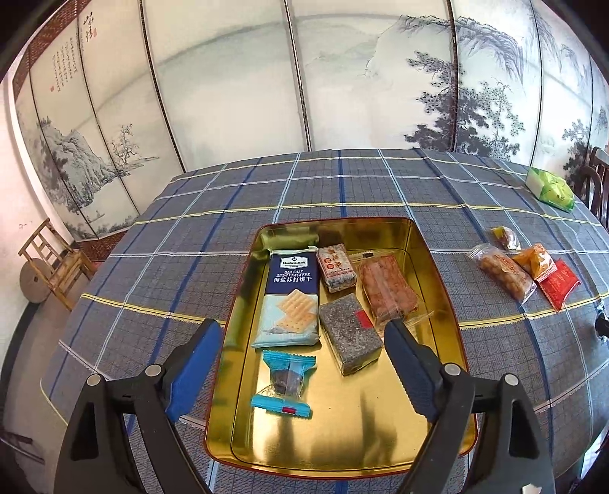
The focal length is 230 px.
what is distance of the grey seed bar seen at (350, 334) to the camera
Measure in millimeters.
In camera coordinates, the grey seed bar seen at (350, 334) has a depth of 178 mm.
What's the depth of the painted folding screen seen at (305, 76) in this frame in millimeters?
The distance between the lens and the painted folding screen seen at (305, 76) is 543 mm.
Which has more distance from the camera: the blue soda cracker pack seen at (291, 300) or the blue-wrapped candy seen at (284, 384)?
Between the blue-wrapped candy seen at (284, 384) and the blue soda cracker pack seen at (291, 300), the more distant from the lens is the blue soda cracker pack.
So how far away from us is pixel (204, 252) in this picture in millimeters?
From where the picture was taken, pixel (204, 252) is about 327 mm away.
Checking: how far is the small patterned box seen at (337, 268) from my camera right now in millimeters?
Judging by eye, the small patterned box seen at (337, 268) is 235 mm from the camera.
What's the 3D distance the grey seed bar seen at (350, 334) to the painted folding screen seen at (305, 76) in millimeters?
From the grey seed bar seen at (350, 334) to the painted folding screen seen at (305, 76) it is 707 mm.
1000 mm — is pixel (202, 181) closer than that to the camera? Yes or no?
Yes
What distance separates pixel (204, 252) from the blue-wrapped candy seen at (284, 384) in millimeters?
The real-world distance between pixel (204, 252) and the blue-wrapped candy seen at (284, 384) is approximately 239 mm.
